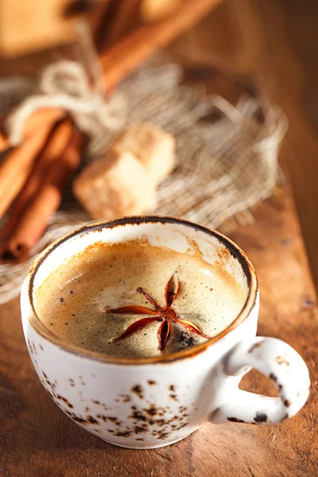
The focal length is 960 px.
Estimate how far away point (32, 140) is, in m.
0.489
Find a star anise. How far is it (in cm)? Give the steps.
Pixel: (159, 316)
Endpoints: (108, 312), (195, 324)
Span in the image = √((195 - 108)² + (324 - 312)²) = 88 px
True span ≈ 3.2 cm
Distance from the camera = focal length · true span / span in the image = 960 · 3.2 / 88 = 34.9 cm
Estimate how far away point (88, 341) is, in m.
0.336
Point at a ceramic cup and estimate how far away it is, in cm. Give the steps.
Pixel: (166, 377)
Endpoints: (23, 315), (307, 391)
Span in the image = √((307 - 23)² + (391 - 315)²) = 294 px
True span ≈ 9.4 cm
Distance from the camera = focal length · true span / span in the image = 960 · 9.4 / 294 = 30.7 cm
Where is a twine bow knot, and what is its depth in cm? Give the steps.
Pixel: (73, 101)
Endpoints: (27, 98), (126, 110)
Span in the image = √((126 - 27)² + (110 - 98)²) = 100 px
True span ≈ 5.3 cm
Distance from the camera = focal length · true span / span in the image = 960 · 5.3 / 100 = 50.9 cm
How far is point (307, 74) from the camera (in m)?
0.679
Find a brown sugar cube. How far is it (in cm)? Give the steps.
Pixel: (115, 187)
Endpoints: (73, 187), (154, 187)
Span in the image = 154 - 73 = 81 px
True span ≈ 3.9 cm
Distance from the camera = focal length · true span / span in the image = 960 · 3.9 / 81 = 46.2 cm
